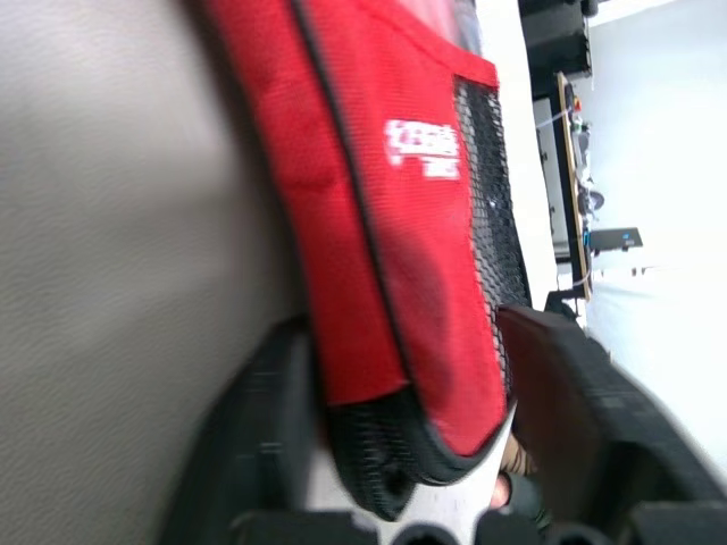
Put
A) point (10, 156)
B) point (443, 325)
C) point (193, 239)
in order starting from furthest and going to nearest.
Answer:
point (443, 325), point (193, 239), point (10, 156)

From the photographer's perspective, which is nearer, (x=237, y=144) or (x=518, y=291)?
(x=237, y=144)

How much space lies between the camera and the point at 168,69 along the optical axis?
0.084 meters

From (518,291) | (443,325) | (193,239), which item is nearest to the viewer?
(193,239)

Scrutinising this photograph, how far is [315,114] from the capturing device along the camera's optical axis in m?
0.088

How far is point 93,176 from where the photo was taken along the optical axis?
0.073 metres

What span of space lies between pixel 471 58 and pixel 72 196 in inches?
7.40

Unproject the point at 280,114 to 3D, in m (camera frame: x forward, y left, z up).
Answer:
(0.089, 0.017, 0.032)

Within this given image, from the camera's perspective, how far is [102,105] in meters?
0.074

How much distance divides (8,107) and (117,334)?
0.037 metres

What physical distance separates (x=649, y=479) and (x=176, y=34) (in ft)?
0.366

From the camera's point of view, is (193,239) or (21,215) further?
(193,239)

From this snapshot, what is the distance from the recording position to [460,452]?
119 mm

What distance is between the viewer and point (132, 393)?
0.075m

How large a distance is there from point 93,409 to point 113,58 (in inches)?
2.31

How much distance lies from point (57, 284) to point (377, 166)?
2.45 inches

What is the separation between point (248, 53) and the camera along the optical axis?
8.8 centimetres

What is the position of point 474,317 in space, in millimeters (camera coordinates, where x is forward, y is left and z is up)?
(132, -32, -12)

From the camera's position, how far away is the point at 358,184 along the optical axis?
92 mm

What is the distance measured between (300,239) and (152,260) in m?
0.030

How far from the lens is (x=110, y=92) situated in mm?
76

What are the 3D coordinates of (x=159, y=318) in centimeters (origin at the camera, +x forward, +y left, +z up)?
(7.9, 3.6, -0.8)

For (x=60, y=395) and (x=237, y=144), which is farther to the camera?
(x=237, y=144)
